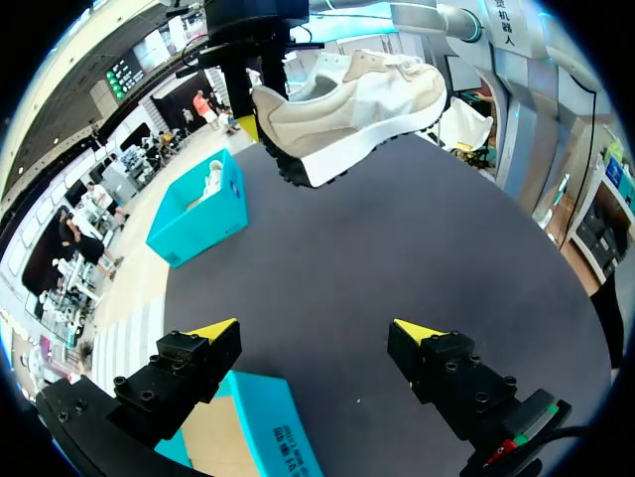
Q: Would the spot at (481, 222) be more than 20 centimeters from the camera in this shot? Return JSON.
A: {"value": true}
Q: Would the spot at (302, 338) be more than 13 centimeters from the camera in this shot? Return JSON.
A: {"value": true}
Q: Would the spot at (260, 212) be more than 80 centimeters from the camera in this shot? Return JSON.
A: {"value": false}
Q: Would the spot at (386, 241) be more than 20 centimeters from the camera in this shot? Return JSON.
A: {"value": true}
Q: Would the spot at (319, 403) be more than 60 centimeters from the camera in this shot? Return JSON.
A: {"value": false}
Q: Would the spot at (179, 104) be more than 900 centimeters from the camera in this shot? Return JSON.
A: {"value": false}
